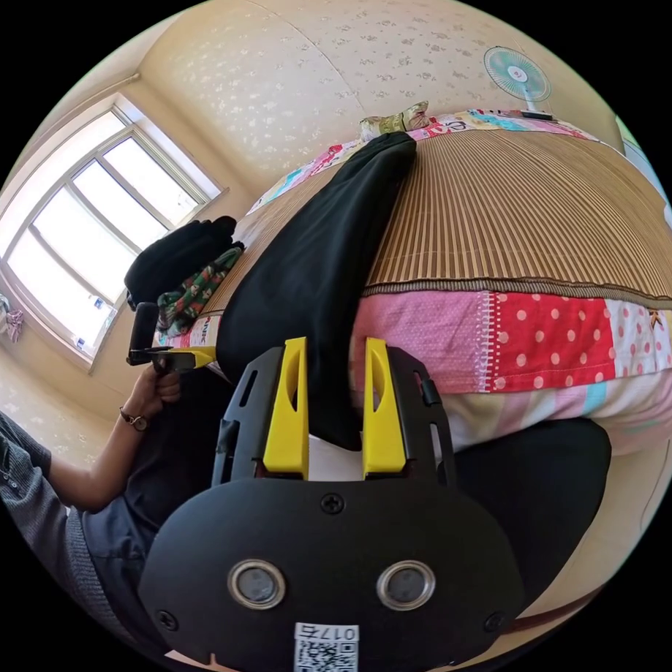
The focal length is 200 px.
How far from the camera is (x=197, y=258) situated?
58.2 centimetres

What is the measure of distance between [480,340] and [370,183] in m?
0.295

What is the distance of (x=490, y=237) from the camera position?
0.190 metres

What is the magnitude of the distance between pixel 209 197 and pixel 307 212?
2224 millimetres

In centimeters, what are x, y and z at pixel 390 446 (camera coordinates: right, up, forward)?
(1.9, -3.8, 6.3)

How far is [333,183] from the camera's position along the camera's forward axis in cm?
59.0

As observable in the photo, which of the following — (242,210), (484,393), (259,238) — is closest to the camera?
(484,393)

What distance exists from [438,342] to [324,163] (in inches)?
61.47

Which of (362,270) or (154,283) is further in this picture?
(154,283)

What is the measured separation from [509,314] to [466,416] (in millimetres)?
98

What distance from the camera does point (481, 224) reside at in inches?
8.16

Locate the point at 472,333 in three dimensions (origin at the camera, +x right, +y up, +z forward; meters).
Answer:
(0.117, 0.004, 0.153)

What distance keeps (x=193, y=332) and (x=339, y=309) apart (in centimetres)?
51.5

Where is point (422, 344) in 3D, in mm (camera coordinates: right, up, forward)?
(77, -7, 174)

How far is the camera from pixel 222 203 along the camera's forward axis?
1775 millimetres

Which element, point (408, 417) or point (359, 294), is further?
point (359, 294)

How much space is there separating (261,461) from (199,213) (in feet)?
7.984

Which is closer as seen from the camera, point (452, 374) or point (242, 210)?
point (452, 374)

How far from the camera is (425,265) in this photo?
0.208 meters

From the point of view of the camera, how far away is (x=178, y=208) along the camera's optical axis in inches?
62.69

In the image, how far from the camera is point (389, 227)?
0.992ft

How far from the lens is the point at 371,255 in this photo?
0.882 ft

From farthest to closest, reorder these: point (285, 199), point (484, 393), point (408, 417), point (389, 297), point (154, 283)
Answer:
point (285, 199) > point (154, 283) > point (389, 297) > point (484, 393) > point (408, 417)
